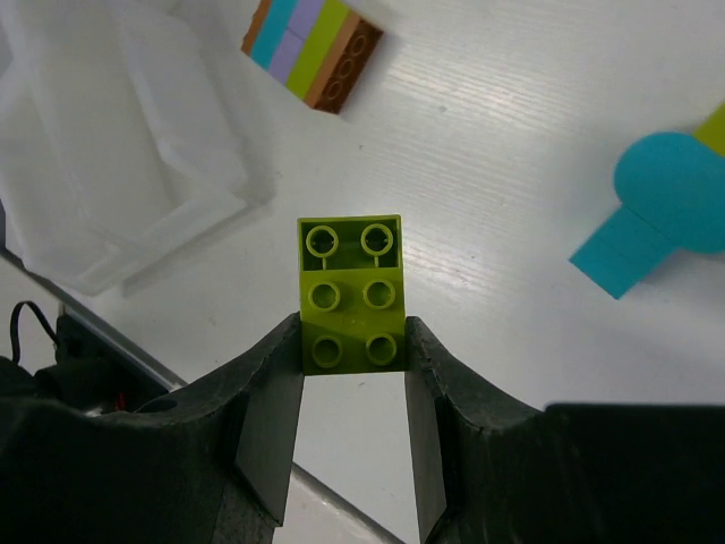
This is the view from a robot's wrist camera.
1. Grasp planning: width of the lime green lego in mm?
Approximately 31 millimeters.
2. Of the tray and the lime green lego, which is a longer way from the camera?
The tray is more distant.
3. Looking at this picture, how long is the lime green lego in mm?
Roughly 46 millimeters at its longest.
